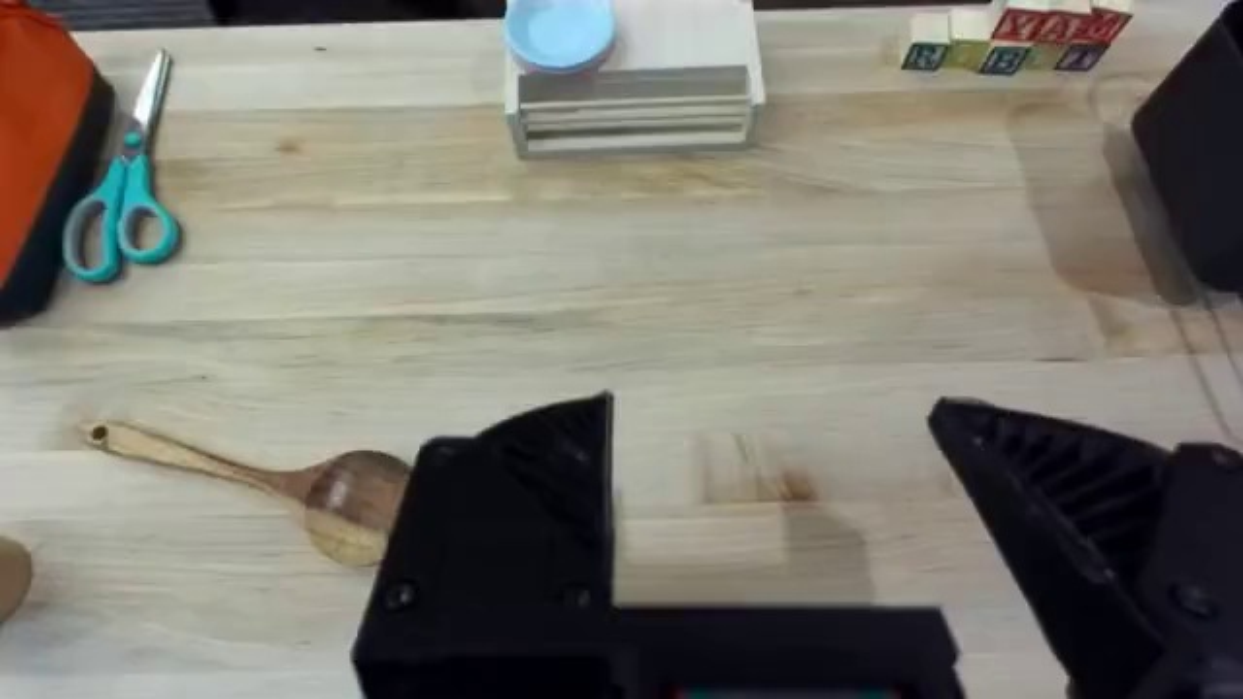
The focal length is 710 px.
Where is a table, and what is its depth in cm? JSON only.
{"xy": [641, 292], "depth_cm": 50.5}
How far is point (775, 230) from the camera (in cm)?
52.0
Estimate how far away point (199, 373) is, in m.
0.49
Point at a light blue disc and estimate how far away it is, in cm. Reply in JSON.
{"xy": [560, 30], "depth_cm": 50.5}
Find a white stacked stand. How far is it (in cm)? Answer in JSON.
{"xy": [632, 88], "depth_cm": 51.5}
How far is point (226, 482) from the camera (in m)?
0.46
